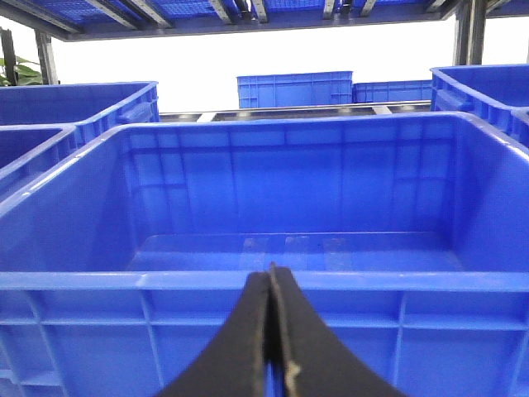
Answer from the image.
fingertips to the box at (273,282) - 0.6 inches.
